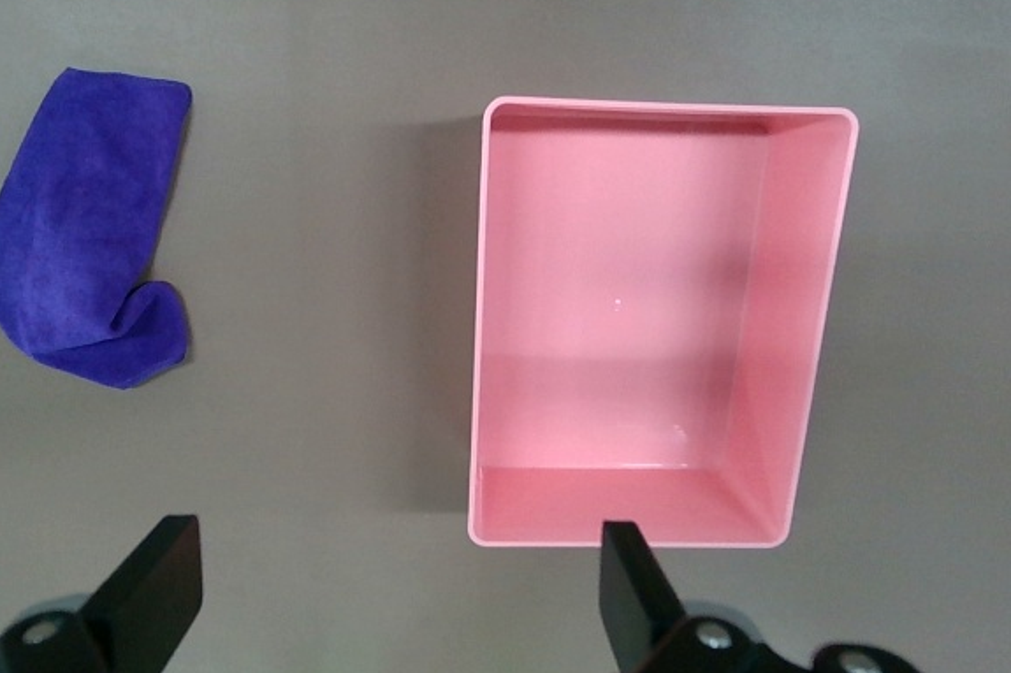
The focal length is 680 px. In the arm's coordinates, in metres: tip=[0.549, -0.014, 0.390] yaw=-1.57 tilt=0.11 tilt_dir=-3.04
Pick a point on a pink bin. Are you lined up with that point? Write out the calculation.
Pink bin: pixel (661, 238)
Going straight down, the gripper lands at: (428, 252)
Error right in the picture ~ 0.187 m
Error up in the picture ~ 0.009 m
Picture right, in the arm's axes = (cos(yaw), sin(yaw)) = (cos(-1.57), sin(-1.57)) = (0.001, -1.000)
Picture up, in the arm's axes = (-sin(yaw), cos(yaw)) = (1.000, 0.001)
Move = error right * picture right + error up * picture up = 0.187 * (0.001, -1.000) + 0.009 * (1.000, 0.001) = (0.009, -0.187) m
New position = tip + move = (0.549, -0.014) + (0.009, -0.187) = (0.558, -0.201) m
Length of the move = sqrt(0.009**2 + (-0.187)**2) = 0.187 m
Lined up (within 0.02 m)? 0.187 >= 0.02, so no
